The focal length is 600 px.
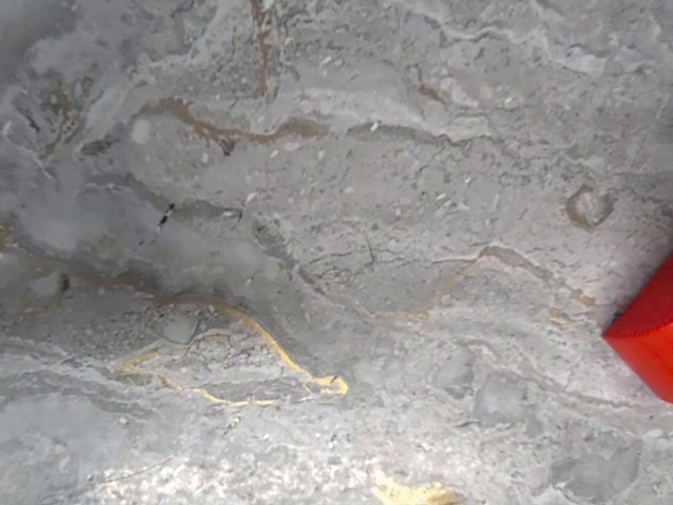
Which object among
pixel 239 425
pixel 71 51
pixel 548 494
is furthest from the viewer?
pixel 548 494

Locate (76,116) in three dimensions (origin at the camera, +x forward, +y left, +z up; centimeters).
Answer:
(13.9, 6.2, 3.0)

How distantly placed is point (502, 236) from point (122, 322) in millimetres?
105

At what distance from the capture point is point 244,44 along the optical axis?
14.9 cm

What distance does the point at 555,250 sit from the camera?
0.180 metres

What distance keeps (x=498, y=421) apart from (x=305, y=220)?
0.082 m

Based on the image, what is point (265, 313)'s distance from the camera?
157 mm

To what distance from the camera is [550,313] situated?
0.182 meters

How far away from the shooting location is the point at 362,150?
0.526 feet

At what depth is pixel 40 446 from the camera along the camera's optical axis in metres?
0.142

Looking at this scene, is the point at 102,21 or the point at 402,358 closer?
the point at 102,21

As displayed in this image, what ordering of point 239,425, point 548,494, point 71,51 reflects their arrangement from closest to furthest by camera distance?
point 71,51 → point 239,425 → point 548,494

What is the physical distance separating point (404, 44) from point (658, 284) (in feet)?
0.321

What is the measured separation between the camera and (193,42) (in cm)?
14.6

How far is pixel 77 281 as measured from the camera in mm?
142

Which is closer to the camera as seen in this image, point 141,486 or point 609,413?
point 141,486

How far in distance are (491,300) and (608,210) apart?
0.040m

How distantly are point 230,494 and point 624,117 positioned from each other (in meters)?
0.146

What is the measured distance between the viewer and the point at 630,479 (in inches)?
7.78

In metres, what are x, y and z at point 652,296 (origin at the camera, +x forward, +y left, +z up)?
(0.184, -0.088, -0.013)

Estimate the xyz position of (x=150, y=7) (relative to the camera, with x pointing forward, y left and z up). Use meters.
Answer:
(0.142, 0.044, 0.052)

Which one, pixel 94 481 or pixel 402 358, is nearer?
pixel 94 481

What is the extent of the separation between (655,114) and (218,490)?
6.11 inches
